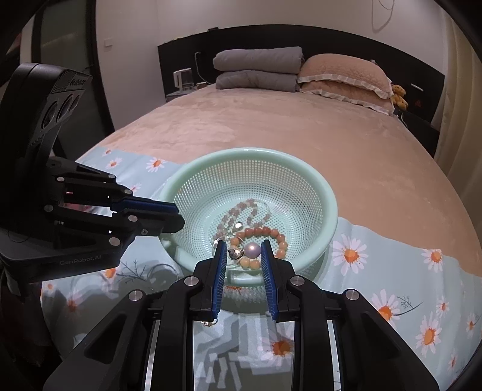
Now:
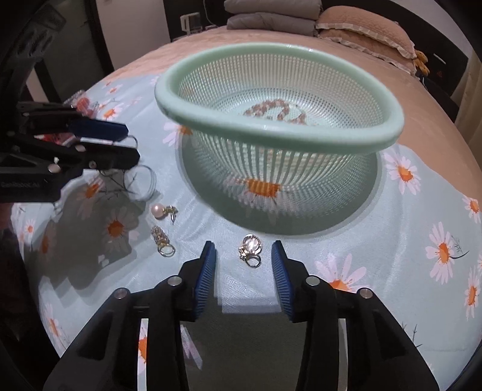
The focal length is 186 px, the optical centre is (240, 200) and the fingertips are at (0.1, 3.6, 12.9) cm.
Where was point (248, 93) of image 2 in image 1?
[227, 192]
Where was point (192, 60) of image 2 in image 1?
[185, 170]
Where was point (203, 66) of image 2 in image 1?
[194, 175]
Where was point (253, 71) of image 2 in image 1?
[232, 174]
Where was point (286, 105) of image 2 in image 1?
[255, 205]
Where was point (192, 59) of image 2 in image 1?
[185, 169]
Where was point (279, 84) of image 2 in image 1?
[251, 183]
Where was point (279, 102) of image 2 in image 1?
[250, 203]
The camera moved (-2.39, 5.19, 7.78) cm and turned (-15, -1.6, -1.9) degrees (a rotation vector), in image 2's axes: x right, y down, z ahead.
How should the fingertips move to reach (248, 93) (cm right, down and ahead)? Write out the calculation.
Same point in image 1: (227, 192)
Lens distortion: too large to triangulate
Depth by eye ~ 21.3 cm
Right of the camera ~ 1.1 cm
Down from the camera ~ -14.0 cm
Offset = (right, down, depth) - fingertips = (1.1, -14.0, 21.3) - (0.1, 3.6, 12.9) = (1.0, -17.6, 8.4) cm
Would the fingertips close on that exact spot? no
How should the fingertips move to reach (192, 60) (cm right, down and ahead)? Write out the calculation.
Same point in image 1: (185, 170)
Lens distortion: too large to triangulate
Depth by eye ~ 14.5 cm
Right of the camera ~ -4.9 cm
Down from the camera ~ -14.3 cm
Offset = (right, down, depth) - fingertips = (-4.9, -14.3, 14.5) - (0.1, 3.6, 12.9) = (-5.0, -17.9, 1.6) cm
Would the fingertips close on that exact spot? no
